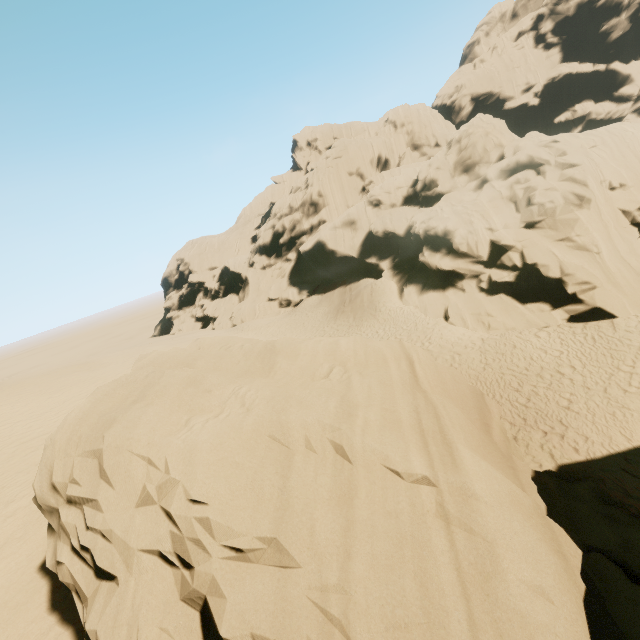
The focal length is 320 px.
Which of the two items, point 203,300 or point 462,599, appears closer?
point 462,599

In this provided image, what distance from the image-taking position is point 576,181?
1788 cm

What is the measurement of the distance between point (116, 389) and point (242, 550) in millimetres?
4234

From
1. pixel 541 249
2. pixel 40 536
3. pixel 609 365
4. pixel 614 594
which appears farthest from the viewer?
pixel 541 249

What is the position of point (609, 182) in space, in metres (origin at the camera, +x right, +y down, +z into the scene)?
(15.96, -7.58, 17.64)

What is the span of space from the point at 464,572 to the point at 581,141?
24.9 meters

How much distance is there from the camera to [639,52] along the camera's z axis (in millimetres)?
48750

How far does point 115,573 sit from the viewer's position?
4.54 metres

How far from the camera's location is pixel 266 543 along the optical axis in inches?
163

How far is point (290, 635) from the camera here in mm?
3578

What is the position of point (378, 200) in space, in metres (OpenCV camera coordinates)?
(6.26, -12.78, 34.22)

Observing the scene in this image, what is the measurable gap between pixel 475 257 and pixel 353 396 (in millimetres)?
17778

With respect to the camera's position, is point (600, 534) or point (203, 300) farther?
point (203, 300)

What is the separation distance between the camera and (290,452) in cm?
521

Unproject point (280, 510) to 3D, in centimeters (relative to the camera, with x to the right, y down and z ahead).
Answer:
(-54, 261, 438)

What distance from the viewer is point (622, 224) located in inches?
678

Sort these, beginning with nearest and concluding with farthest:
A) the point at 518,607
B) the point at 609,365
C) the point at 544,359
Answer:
1. the point at 518,607
2. the point at 609,365
3. the point at 544,359

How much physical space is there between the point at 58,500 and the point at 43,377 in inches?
809

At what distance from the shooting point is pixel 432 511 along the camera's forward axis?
4422 mm

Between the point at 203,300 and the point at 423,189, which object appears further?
the point at 203,300

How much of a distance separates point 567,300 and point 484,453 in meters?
13.5

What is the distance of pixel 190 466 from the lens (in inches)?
183

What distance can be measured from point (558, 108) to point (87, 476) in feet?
249
